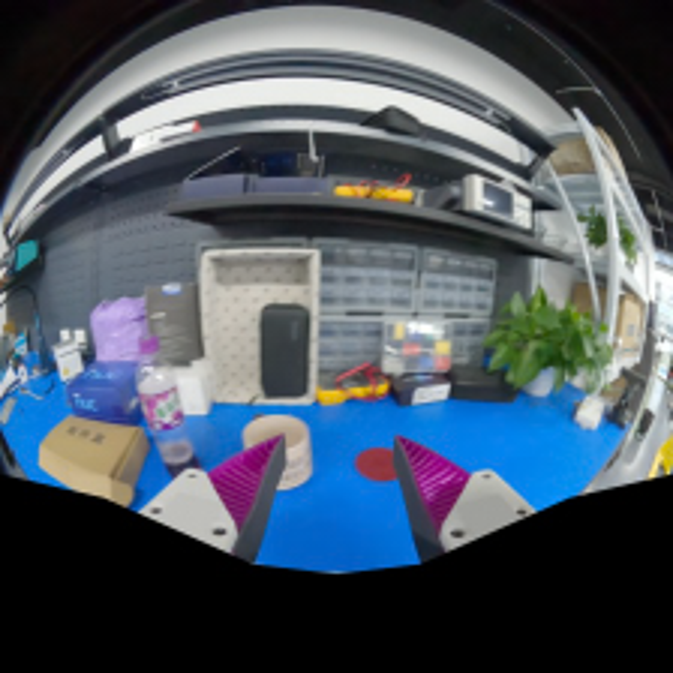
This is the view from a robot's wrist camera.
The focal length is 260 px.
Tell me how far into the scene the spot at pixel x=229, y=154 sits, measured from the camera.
Somewhere near 17.4 inches.
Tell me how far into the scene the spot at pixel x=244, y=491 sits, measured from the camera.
Somewhere near 3.6 inches.
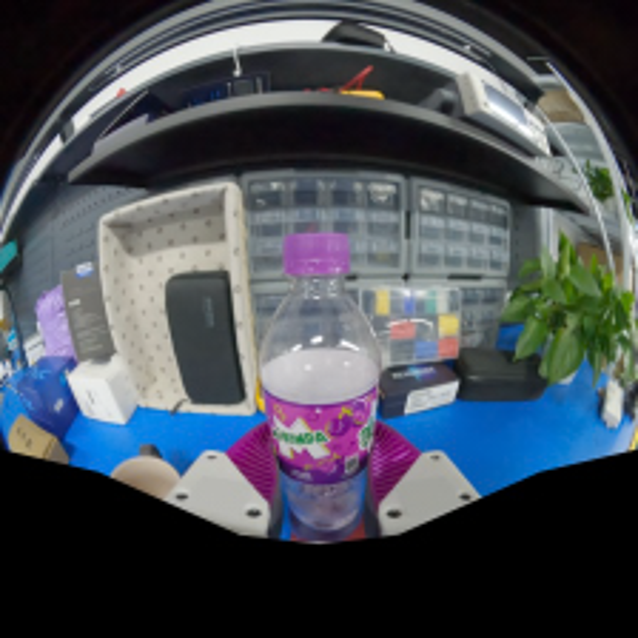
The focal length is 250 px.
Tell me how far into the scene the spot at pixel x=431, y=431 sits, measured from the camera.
Somewhere near 12.6 inches.
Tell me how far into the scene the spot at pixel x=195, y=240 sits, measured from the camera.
Somewhere near 13.9 inches.
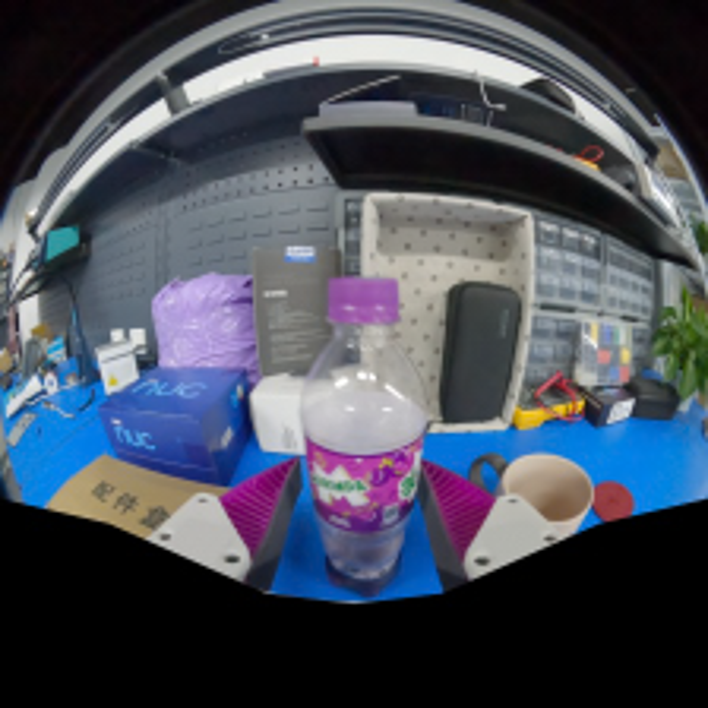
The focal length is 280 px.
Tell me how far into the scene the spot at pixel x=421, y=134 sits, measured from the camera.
Somewhere near 10.7 inches.
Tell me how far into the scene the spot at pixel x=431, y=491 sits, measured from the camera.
Somewhere near 4.6 inches.
